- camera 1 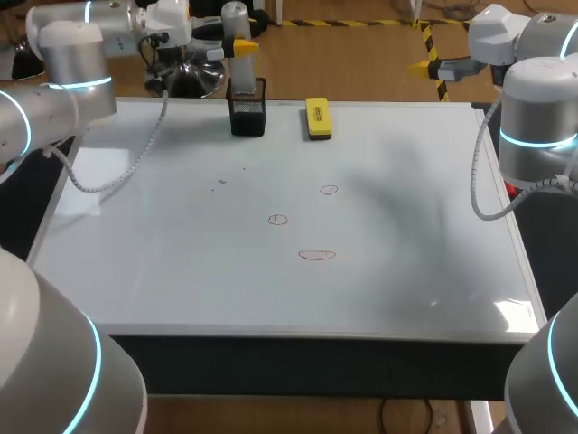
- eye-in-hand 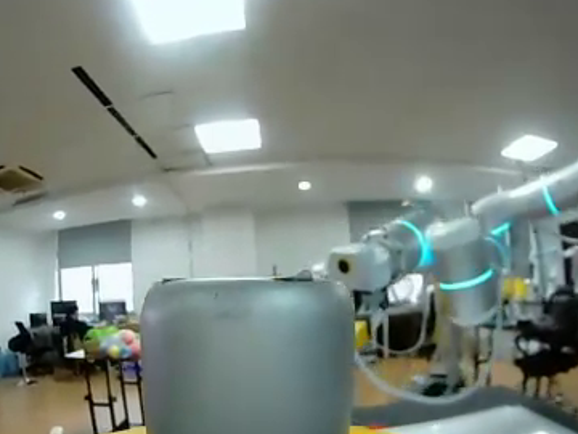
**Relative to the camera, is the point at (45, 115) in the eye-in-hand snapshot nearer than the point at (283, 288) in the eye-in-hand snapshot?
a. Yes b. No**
b

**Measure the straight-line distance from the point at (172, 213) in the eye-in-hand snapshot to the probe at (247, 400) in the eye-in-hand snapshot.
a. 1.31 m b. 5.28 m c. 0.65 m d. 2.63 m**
b

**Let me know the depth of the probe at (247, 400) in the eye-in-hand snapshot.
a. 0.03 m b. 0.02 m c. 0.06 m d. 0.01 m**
c

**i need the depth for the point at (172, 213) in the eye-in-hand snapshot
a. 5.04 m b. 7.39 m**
a

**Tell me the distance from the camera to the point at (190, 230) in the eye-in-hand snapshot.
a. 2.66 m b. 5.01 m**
b

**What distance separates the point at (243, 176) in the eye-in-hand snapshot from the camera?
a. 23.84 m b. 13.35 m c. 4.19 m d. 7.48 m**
c

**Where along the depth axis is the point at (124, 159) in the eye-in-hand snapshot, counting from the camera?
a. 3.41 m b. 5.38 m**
a

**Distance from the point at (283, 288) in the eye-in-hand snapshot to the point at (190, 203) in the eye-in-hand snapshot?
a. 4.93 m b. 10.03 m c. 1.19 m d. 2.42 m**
a

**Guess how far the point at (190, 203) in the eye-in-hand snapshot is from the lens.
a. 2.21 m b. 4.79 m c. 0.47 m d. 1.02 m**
b

